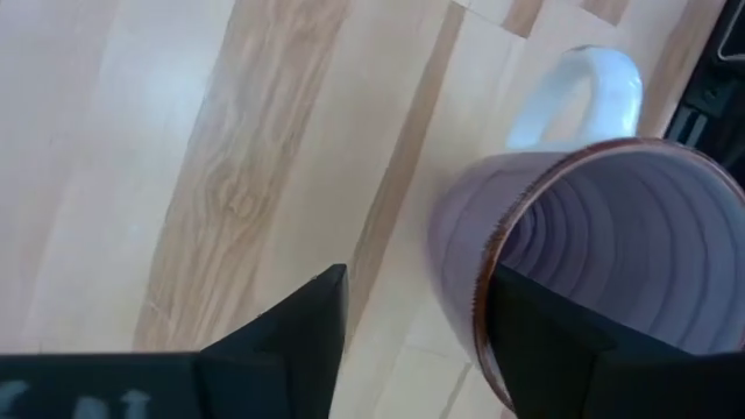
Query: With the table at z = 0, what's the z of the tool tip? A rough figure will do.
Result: 9 cm
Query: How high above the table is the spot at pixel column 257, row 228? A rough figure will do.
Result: 0 cm
